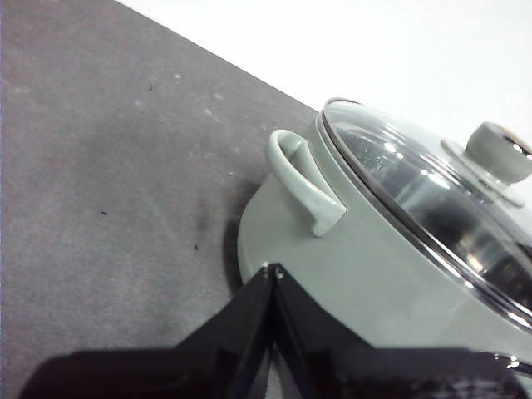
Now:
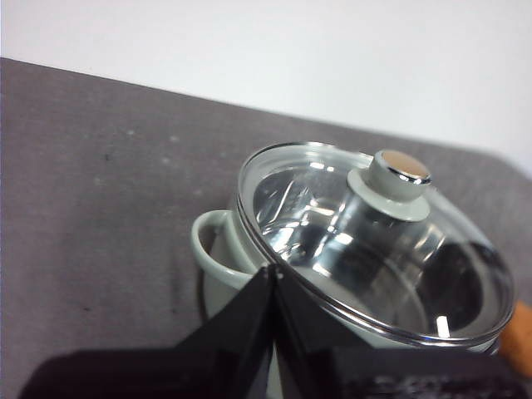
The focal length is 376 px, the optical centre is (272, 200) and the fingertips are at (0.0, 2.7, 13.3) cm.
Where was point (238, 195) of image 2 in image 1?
[323, 119]
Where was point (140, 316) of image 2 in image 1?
[161, 240]
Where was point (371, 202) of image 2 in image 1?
[473, 169]
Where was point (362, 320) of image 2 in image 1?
[454, 268]
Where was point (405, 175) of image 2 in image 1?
[519, 145]
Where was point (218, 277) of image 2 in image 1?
[292, 187]
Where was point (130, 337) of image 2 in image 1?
[145, 257]
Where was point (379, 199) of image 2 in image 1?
[479, 169]
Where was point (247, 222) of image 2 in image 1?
[333, 145]
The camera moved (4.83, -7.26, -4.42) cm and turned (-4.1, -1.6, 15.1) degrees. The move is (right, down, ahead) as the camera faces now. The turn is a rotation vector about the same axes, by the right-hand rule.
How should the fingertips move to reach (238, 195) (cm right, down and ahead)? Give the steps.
Match in image 1: (323, 119)
Lens distortion: small
Corrected for the turn = (323, 119) rotated by (4.1, 1.6, -15.1) degrees = (308, 78)
Shift in y = 78 - 195 = -117 px
Pixels from centre = 78 - 200 = -122 px
Depth = (focal length · move down - pixels from centre · move ahead) / shift = (376 · (-7.26) - (-122) · (-4.42)) / (-117) = (-2729.76 - 539.24) / (-117) = -3269 / (-117) = 27.9 cm
Right of the camera = (x - centre x) · depth / focal length = (238 - 272) · 27.9 / 376 = -2.5 cm
Down from the camera = (y - centre y) · depth / focal length = (195 - 200) · 27.9 / 376 = -0.4 cm
Offset = (right, down, depth) - fingertips = (-2.5, -0.4, 27.9) - (0.0, 2.7, 13.3) = (-2.5, -3.1, 14.6) cm
Between the fingers? no
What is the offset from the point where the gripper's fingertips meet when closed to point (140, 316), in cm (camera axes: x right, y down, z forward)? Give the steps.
Match in image 1: (161, 240)
Lens distortion: small
Corrected for the turn = (161, 240) rotated by (4.1, 1.6, -15.1) degrees = (184, 239)
Shift in y = 239 - 316 = -77 px
Pixels from centre = 239 - 200 = 39 px
Depth = (focal length · move down - pixels from centre · move ahead) / shift = (376 · (-7.26) - 39 · (-4.42)) / (-77) = (-2729.76 - (-172.38)) / (-77) = -2557.38 / (-77) = 33.2 cm
Right of the camera ≈ -11.5 cm
Down from the camera ≈ 10.2 cm
Offset = (right, down, depth) - fingertips = (-11.5, 10.2, 33.2) - (0.0, 2.7, 13.3) = (-11.5, 7.5, 19.9) cm
Between the fingers? no
